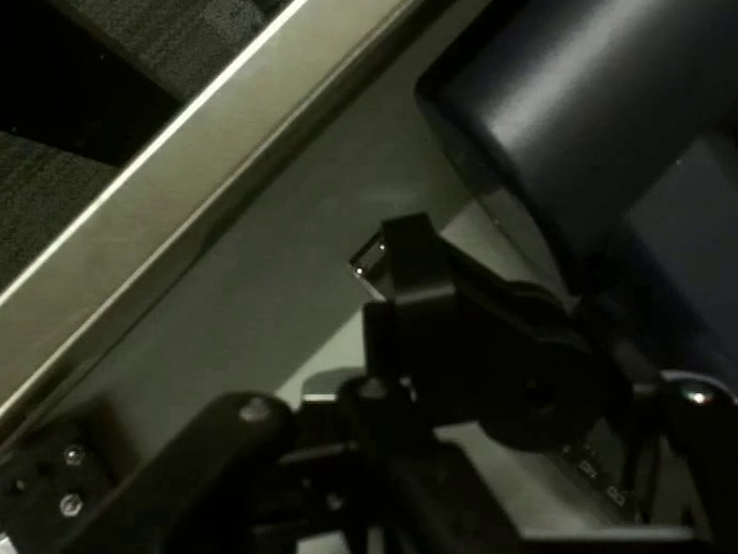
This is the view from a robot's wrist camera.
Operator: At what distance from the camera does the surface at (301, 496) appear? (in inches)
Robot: Its depth is about 4.6 in.
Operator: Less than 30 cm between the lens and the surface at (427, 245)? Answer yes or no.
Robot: Yes
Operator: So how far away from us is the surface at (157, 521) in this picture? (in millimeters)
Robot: Looks like 95 mm.
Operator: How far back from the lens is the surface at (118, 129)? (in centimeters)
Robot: Estimated at 60.0 cm.
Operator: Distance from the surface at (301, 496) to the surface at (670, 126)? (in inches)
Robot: Estimated: 4.3 in.
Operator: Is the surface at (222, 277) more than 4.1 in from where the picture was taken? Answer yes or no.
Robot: Yes
